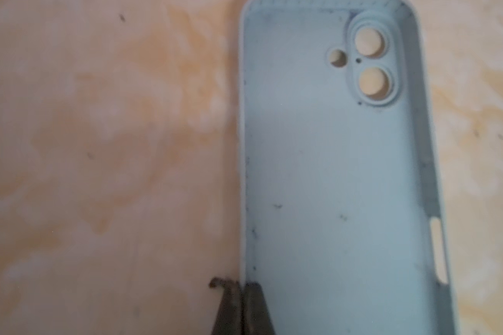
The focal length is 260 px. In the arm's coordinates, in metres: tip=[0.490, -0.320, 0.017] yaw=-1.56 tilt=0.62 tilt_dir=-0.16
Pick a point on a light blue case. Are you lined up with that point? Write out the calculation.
Light blue case: pixel (343, 207)
Spot straight below the gripper: (239, 297)
Error right in the image ~ 0.042 m
Error up in the image ~ 0.032 m
Image right, in the arm's axes = (cos(yaw), sin(yaw)) = (cos(-1.56), sin(-1.56)) = (0.011, -1.000)
Image up, in the arm's axes = (-sin(yaw), cos(yaw)) = (1.000, 0.011)
Move = error right * image right + error up * image up = 0.042 * (0.011, -1.000) + 0.032 * (1.000, 0.011) = (0.032, -0.042) m
Target = tip + move = (0.490, -0.320) + (0.032, -0.042) = (0.522, -0.362) m
Distance to move = sqrt(0.032**2 + (-0.042)**2) = 0.053 m
Lined up (within 0.02 m)? 0.053 >= 0.02, so no
